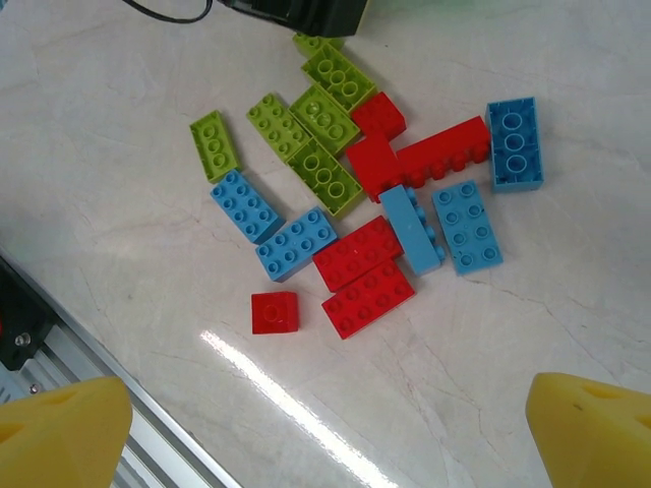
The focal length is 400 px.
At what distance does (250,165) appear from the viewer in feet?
1.19

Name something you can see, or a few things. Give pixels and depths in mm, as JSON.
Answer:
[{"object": "metal rail", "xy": [153, 437], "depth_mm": 346}, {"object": "small red brick", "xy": [276, 311], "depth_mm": 313}]

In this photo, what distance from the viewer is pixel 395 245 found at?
0.969ft

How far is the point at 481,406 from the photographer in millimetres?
277

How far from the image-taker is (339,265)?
30.5 centimetres

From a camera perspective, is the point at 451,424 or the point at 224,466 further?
the point at 224,466

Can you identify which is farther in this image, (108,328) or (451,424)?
(108,328)

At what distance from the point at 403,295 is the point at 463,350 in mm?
59

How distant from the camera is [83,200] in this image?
414 mm

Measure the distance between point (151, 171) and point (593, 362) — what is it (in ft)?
1.32

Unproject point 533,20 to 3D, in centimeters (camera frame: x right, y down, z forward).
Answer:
(16.8, -17.8, 31.3)

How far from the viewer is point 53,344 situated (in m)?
0.39

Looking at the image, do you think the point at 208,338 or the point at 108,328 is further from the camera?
the point at 108,328

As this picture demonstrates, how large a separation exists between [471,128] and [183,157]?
26.2 centimetres

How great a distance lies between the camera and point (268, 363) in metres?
0.33

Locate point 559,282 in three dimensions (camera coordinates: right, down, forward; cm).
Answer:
(16.7, 2.6, 27.7)

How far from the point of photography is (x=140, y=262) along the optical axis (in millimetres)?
380

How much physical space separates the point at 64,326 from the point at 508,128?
436mm
